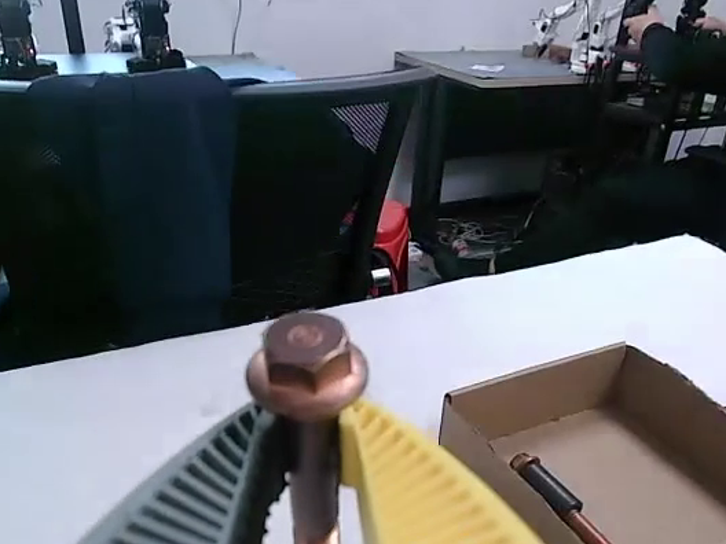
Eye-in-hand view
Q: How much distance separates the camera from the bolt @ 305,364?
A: 10.6 cm
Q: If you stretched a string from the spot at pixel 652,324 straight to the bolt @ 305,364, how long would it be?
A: 65.3 cm
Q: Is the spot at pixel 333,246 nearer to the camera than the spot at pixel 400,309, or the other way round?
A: the spot at pixel 400,309
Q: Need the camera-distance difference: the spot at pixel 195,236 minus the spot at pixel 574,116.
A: -185.8 cm
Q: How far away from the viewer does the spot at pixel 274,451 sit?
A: 10.9 cm
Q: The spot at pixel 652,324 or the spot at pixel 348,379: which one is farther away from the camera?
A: the spot at pixel 652,324
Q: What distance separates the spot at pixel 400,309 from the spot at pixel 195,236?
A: 23.7 cm
